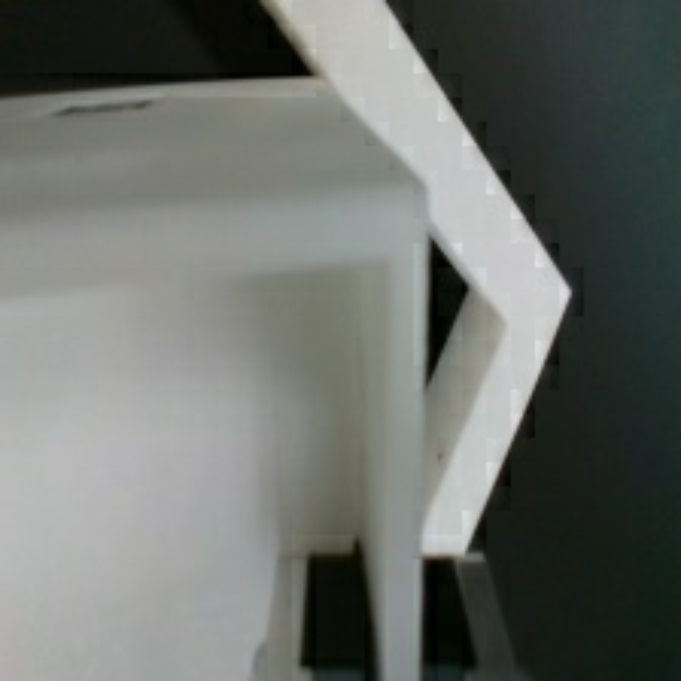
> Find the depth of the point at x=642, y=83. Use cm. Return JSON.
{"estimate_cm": 21.0}
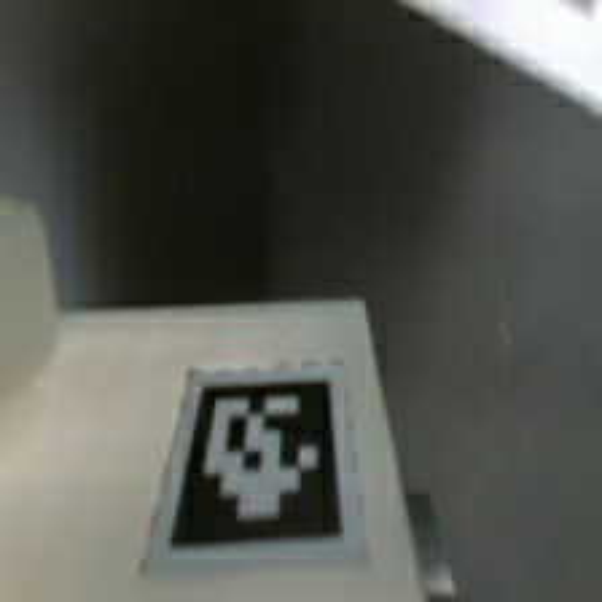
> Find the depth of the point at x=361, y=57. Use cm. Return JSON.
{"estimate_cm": 10.8}
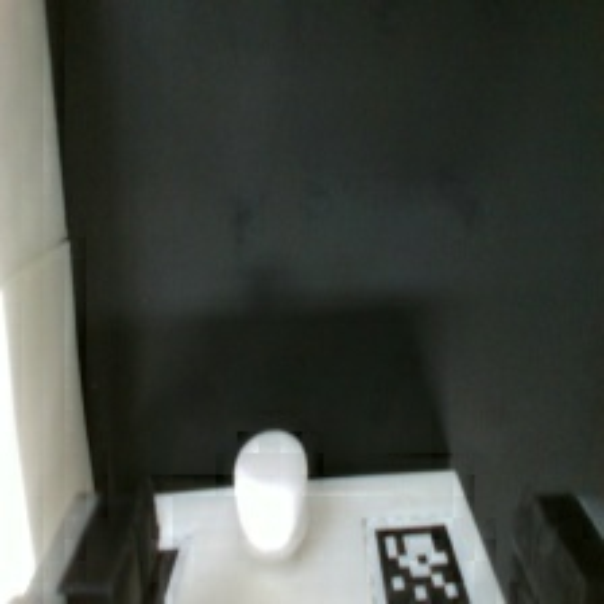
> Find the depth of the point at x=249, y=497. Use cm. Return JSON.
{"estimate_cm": 10.6}
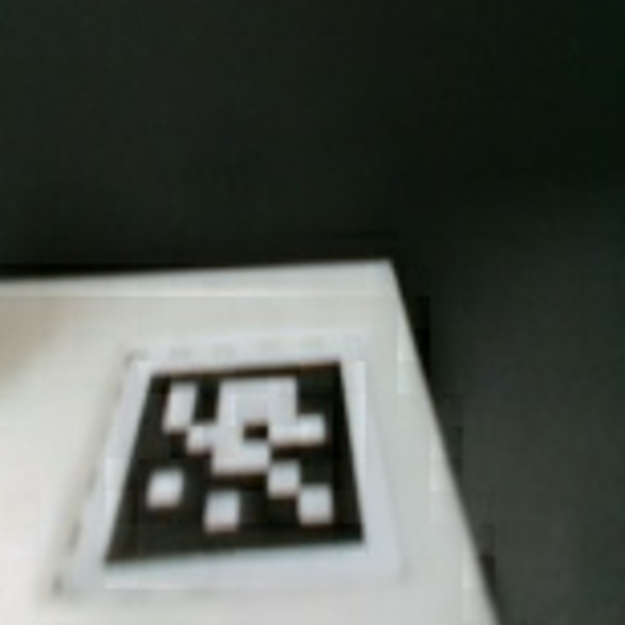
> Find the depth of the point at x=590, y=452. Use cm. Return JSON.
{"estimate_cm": 9.6}
